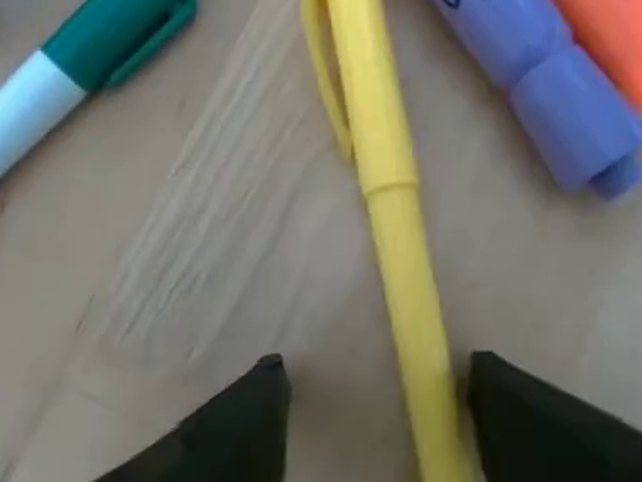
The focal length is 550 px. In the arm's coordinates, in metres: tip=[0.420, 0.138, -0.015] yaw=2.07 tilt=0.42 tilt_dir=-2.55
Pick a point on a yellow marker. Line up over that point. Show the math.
Yellow marker: pixel (401, 242)
Going straight down, the gripper lands at: (372, 374)
Offset right in the picture ≈ 0.004 m
Offset up in the picture ≈ 0.025 m
Picture right, in the arm's axes = (cos(yaw), sin(yaw)) = (cos(2.07), sin(2.07)) = (-0.479, 0.878)
Picture up, in the arm's axes = (-sin(yaw), cos(yaw)) = (-0.878, -0.479)
Move = offset right * picture right + offset up * picture up = 0.004 * (-0.479, 0.878) + 0.025 * (-0.878, -0.479) = (-0.024, -0.008) m
Target = tip + move = (0.420, 0.138) + (-0.024, -0.008) = (0.396, 0.130) m
Length of the move = sqrt((-0.024)^2 + (-0.008)^2) = 0.025 m
Lined up before moving (within 0.02 m)? 0.025 >= 0.02, so no
